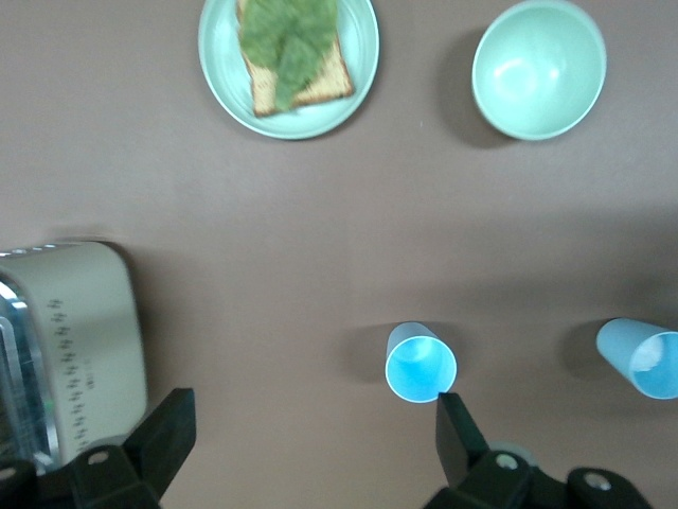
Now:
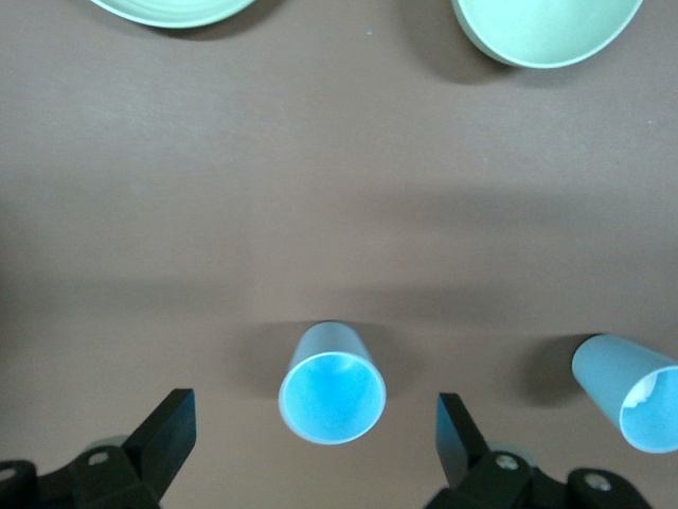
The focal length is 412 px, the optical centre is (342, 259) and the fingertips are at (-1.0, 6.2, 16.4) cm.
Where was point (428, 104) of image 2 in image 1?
[466, 165]
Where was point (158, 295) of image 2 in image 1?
[287, 311]
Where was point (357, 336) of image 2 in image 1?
[431, 331]
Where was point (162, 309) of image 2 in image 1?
[290, 321]
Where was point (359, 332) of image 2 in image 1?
[433, 328]
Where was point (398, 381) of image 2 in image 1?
[464, 364]
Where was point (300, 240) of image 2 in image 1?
[384, 264]
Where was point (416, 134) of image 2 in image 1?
[460, 185]
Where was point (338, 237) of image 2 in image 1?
[411, 259]
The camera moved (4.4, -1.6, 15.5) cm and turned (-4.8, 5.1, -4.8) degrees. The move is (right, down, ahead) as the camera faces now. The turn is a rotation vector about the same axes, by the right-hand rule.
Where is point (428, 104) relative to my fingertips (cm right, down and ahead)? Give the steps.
Same point in image 1: (466, 165)
Lens distortion: small
Corrected for the turn = (466, 165) rotated by (4.8, -5.1, 4.8) degrees = (438, 140)
Disparity in y = 140 − 104 = 36 px
Pixels from centre = 140 − 259 = -119 px
Depth = (focal length × move down − pixels from centre × move ahead) / disparity = (412 × (-1.6) − (-119) × 15.5) / 36 = (-659.2 − (-1844.5)) / 36 = 1185.3 / 36 = 32.9 cm
Right of the camera = (x − centre x) × depth / focal length = (428 − 342) × 32.9 / 412 = 6.9 cm
Down from the camera = (y − centre y) × depth / focal length = (104 − 259) × 32.9 / 412 = -12.4 cm
From the fingertips = (right, down, depth) − fingertips = (6.9, -12.4, 32.9) − (-1.0, 6.2, 16.4) = (7.9, -18.6, 16.5) cm
Between the fingers? no
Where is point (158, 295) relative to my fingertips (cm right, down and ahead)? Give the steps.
Same point in image 1: (287, 311)
Lens distortion: small
Corrected for the turn = (287, 311) rotated by (4.8, -5.1, 4.8) degrees = (247, 270)
Disparity in x = 247 − 158 = 89 px
Pixels from centre = 247 − 342 = -95 px
Depth = (focal length × move right − pixels from centre × move ahead) / disparity = (412 × 4.4 − (-95) × 15.5) / 89 = (1812.8 − (-1472.5)) / 89 = 3285.3 / 89 = 36.9 cm
Right of the camera = (x − centre x) × depth / focal length = (158 − 342) × 36.9 / 412 = -16.5 cm
Down from the camera = (y − centre y) × depth / focal length = (295 − 259) × 36.9 / 412 = 3.2 cm
From the fingertips = (right, down, depth) − fingertips = (-16.5, 3.2, 36.9) − (-1.0, 6.2, 16.4) = (-15.5, -3.0, 20.5) cm
Between the fingers? no
